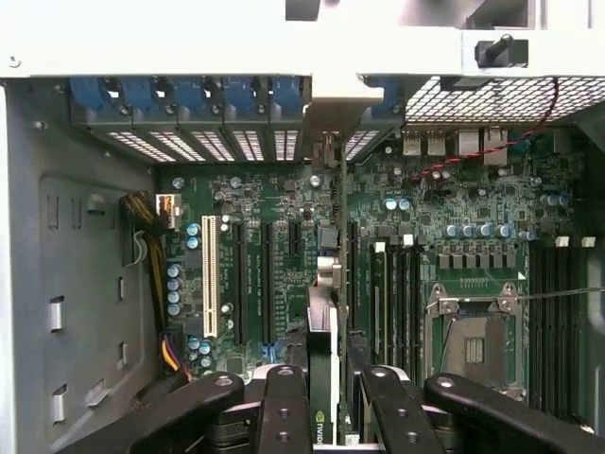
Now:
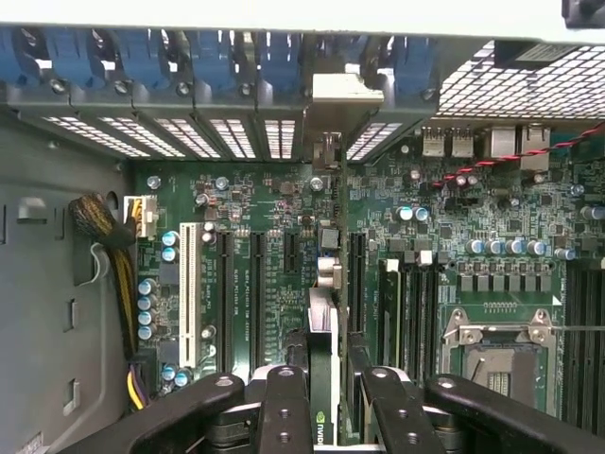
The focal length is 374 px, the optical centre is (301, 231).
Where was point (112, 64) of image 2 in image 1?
[163, 93]
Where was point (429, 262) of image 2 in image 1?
[411, 244]
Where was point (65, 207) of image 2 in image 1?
[116, 202]
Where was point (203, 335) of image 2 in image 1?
[223, 310]
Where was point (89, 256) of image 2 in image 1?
[131, 243]
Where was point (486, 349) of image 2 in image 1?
[462, 318]
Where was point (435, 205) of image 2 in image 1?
[416, 197]
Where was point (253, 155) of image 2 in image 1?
[262, 158]
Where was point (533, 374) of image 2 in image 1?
[504, 338]
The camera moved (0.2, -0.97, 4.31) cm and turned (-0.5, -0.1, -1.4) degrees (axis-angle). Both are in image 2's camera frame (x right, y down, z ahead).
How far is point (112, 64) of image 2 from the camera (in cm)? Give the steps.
Match in image 1: (163, 93)
Lens distortion: small
Without the rotation = (163, 93) rotated by (0.5, 0.1, 1.4) degrees = (167, 86)
Parallax in x = 167 - 112 = 55 px
Pixels from centre = 167 - 301 = -134 px
Depth = (focal length · move right - pixels from centre · move ahead) / parallax = (374 · 0.2 - (-134) · 4.31) / 55 = (74.8 - (-577.54)) / 55 = 652.34 / 55 = 11.9 cm
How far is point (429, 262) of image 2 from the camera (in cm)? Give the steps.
Match in image 1: (411, 244)
Lens distortion: small
Without the rotation = (411, 244) rotated by (0.5, 0.1, 1.4) degrees = (411, 243)
Parallax in y = 243 - 262 = -19 px
Pixels from centre = 243 - 231 = 12 px
Depth = (focal length · move down - pixels from centre · move ahead) / parallax = (374 · (-0.97) - 12 · 4.31) / (-19) = (-362.78 - 51.72) / (-19) = -414.5 / (-19) = 21.8 cm
